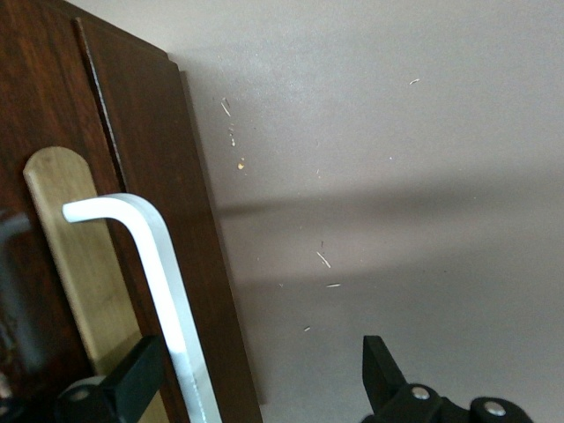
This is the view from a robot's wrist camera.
Left or right of the claw is the handle @ 129,209?
Options: right | left
Answer: left
wrist camera vertical offset from the gripper axis to the handle @ 129,209
Options: 68 mm up | 68 mm down
Answer: 68 mm up
